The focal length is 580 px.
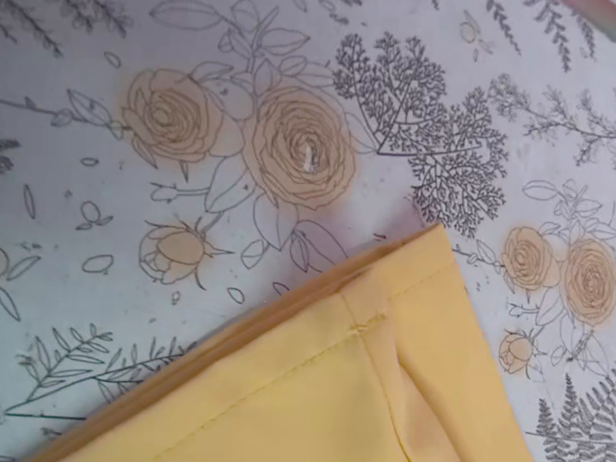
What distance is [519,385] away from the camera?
0.229m

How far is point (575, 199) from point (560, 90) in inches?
1.80

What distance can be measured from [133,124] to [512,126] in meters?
0.146

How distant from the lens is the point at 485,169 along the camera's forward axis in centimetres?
24.0

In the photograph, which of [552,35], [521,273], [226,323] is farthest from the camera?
[552,35]

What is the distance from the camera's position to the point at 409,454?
204 millimetres

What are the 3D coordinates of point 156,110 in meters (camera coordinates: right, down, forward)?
(-0.042, -0.031, 0.202)

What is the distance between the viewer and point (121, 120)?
198 millimetres

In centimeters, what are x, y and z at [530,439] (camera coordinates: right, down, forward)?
(9.5, 8.3, 22.7)

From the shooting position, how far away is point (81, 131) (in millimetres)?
194

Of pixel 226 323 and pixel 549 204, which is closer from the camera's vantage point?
pixel 226 323

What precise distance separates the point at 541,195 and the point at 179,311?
0.157 metres

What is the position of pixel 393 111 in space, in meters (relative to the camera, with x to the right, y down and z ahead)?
(0.034, -0.041, 0.229)

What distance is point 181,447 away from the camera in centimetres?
18.4

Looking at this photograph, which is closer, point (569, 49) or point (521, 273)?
point (521, 273)

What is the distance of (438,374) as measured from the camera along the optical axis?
8.38 inches

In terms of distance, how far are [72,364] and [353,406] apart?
8.4cm

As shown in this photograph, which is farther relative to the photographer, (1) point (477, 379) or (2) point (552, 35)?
(2) point (552, 35)

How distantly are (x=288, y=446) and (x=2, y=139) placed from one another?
113 mm

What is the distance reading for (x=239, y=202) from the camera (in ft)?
0.672

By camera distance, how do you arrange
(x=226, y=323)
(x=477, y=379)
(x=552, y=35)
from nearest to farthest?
(x=226, y=323), (x=477, y=379), (x=552, y=35)

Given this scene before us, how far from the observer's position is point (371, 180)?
0.727ft

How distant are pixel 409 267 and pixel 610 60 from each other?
15.9 cm
